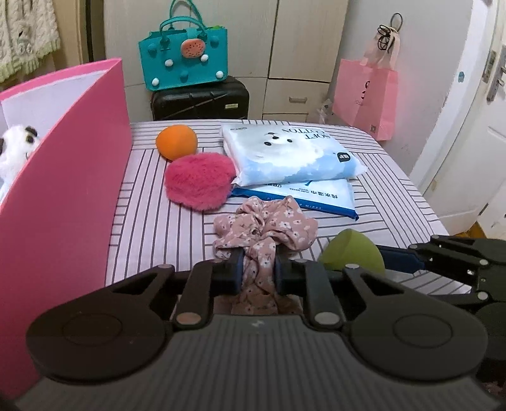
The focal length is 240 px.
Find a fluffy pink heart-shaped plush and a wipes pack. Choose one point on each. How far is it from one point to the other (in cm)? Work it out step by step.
Fluffy pink heart-shaped plush: pixel (197, 181), depth ≈ 18.5 cm
Wipes pack: pixel (266, 153), depth ≈ 22.2 cm
Offset across the image ≈ 6.3 cm
Depth offset = 22.2 − 18.5 = 3.7 cm
Distance = √(offset across the image² + depth offset²) = √(6.3² + 3.7²) = 7.3 cm
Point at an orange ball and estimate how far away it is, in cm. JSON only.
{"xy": [176, 142], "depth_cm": 23.0}
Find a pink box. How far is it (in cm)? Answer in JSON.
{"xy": [57, 211], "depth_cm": 8.9}
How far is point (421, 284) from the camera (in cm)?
17.1
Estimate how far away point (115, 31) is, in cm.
63.6
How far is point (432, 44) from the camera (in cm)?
47.5
